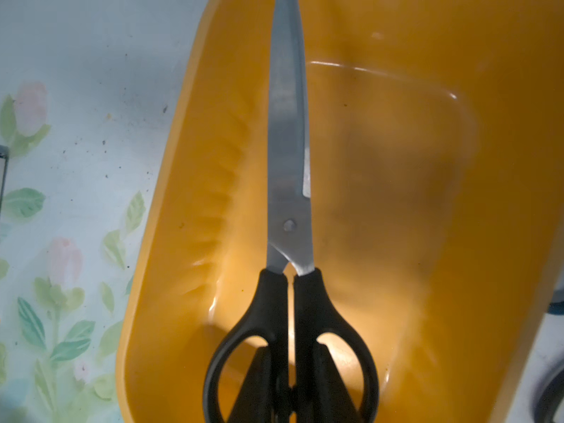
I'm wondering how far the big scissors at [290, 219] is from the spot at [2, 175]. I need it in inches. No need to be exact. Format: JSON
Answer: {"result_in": 11}
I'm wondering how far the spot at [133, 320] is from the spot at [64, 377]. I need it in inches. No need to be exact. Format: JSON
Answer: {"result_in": 6}
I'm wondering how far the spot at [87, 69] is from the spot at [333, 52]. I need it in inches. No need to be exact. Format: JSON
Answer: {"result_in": 8}
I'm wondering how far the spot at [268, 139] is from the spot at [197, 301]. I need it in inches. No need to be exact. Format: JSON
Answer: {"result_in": 5}
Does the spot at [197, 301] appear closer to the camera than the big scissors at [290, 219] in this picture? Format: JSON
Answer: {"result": false}
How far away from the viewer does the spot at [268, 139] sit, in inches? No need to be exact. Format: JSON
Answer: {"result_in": 4}
